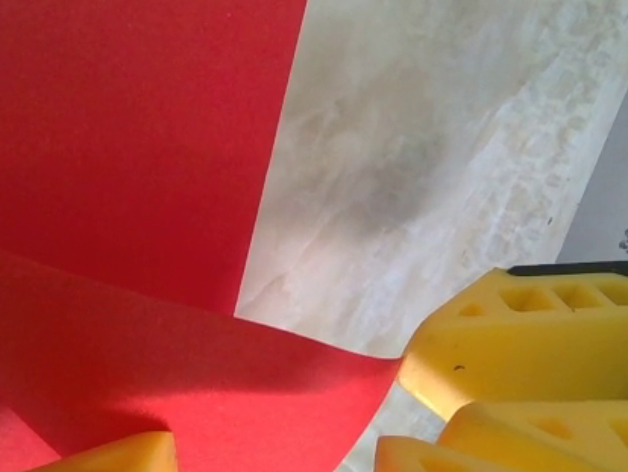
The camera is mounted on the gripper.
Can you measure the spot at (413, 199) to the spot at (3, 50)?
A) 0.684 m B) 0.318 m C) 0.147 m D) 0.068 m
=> C
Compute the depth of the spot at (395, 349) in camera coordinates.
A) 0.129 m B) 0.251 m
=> B
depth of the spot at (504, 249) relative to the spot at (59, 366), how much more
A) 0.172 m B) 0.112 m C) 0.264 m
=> C
